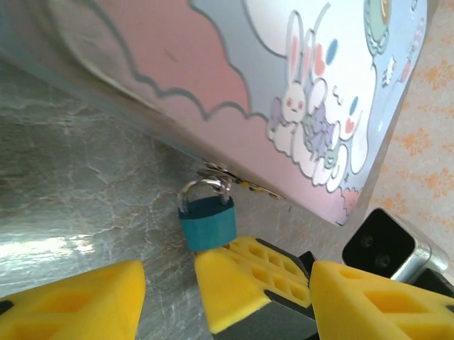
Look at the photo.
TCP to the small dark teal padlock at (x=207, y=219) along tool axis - 3.3 centimeters
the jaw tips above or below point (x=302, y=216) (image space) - below
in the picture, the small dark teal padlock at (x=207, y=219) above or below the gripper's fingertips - above
